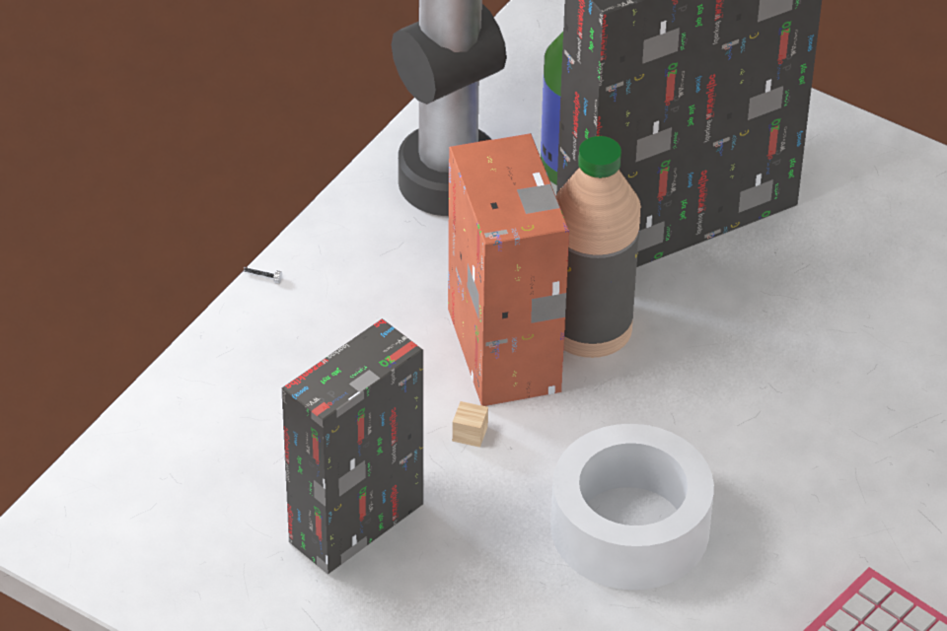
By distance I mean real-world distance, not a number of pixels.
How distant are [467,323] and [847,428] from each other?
289 millimetres

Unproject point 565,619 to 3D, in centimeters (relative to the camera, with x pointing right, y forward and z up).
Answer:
(6.4, 221.0, -21.1)

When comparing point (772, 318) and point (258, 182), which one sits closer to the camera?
point (772, 318)

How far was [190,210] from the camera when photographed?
3.74 m

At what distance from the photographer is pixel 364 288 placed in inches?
95.61

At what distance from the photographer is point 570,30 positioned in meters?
2.29

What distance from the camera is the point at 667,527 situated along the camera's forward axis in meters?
2.21

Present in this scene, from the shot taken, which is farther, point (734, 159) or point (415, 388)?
point (734, 159)

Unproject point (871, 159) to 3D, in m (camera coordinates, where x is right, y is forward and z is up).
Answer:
(0.316, 2.533, 0.124)

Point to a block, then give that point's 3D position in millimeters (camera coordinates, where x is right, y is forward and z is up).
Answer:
[470, 424], at (-2, 2306, -79)

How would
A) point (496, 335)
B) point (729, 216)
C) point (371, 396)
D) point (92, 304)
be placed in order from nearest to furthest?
point (371, 396) → point (496, 335) → point (729, 216) → point (92, 304)

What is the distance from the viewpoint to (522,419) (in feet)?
7.67

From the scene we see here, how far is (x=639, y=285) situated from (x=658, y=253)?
0.03 metres

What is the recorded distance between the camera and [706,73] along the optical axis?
7.654 feet

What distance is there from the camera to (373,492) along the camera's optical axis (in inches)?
87.34

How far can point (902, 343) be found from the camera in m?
2.40

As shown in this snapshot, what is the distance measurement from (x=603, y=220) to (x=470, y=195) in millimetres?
101

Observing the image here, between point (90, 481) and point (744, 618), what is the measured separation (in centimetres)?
47.8
